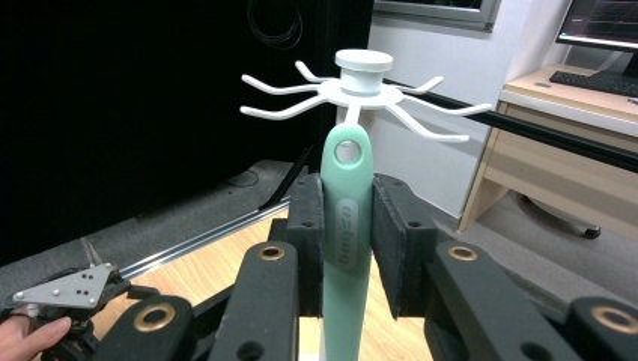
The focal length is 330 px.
the depth at the keyboard at [595, 83]?
A. 125cm B. 195cm C. 477cm D. 305cm
A
Now determine: pixel [124, 39] or pixel [479, 29], which is farther from the camera?
A. pixel [124, 39] B. pixel [479, 29]
B
What is the true 3D distance from the keyboard at [595, 83] to pixel [85, 233]?
A. 211cm B. 460cm
A
Pixel [536, 269] — depth?
A. 145cm B. 205cm
A
What's the depth of pixel [450, 130] in this frame?
A. 148cm B. 72cm
A
